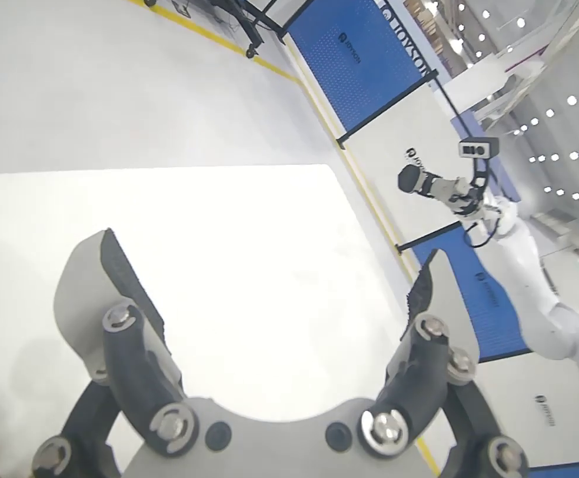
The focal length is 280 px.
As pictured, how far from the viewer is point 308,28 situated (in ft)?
10.620

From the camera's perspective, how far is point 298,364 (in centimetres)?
41.1

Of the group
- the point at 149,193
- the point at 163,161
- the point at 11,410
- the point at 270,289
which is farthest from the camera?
the point at 163,161

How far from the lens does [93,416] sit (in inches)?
2.79

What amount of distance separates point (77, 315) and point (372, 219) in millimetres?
3264

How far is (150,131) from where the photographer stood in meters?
1.197

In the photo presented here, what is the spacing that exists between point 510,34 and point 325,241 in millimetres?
6697

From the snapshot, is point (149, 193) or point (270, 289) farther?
point (270, 289)

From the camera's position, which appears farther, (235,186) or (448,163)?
(448,163)

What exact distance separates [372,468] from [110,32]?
181.9cm

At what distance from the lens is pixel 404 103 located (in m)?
2.914

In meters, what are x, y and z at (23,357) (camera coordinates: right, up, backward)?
(-0.183, -0.082, -0.179)

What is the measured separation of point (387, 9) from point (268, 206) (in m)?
3.421

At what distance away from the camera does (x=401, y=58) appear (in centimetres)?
283.9

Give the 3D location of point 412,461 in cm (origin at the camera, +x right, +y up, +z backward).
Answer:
(2.5, -4.4, -5.4)

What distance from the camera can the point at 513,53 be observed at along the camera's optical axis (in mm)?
4111

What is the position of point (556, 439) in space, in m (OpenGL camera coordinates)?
(2.775, -2.072, -2.687)

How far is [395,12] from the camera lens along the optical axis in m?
2.786

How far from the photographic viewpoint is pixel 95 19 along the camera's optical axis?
3.996ft

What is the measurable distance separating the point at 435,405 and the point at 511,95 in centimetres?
730.9

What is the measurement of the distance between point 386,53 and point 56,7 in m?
2.881

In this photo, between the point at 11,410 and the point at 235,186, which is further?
the point at 235,186

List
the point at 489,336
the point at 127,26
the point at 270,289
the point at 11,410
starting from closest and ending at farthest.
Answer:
1. the point at 11,410
2. the point at 270,289
3. the point at 127,26
4. the point at 489,336
